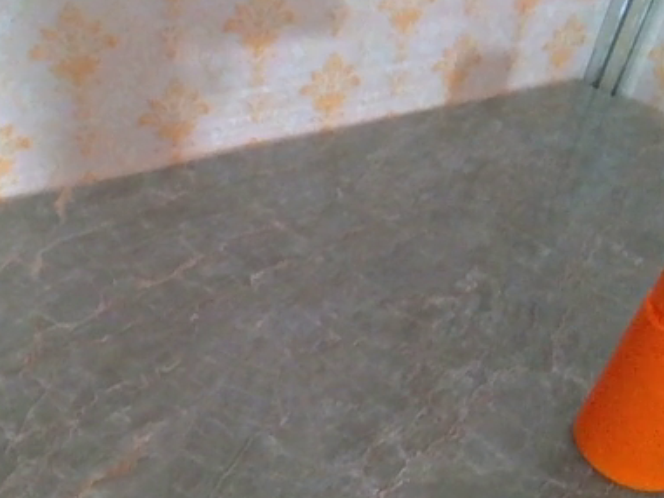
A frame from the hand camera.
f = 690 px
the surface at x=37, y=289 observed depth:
394 mm
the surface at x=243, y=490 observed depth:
304 mm
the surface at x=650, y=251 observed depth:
513 mm
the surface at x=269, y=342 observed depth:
386 mm
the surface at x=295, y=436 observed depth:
333 mm
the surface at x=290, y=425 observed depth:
339 mm
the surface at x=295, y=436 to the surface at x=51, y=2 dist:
312 mm
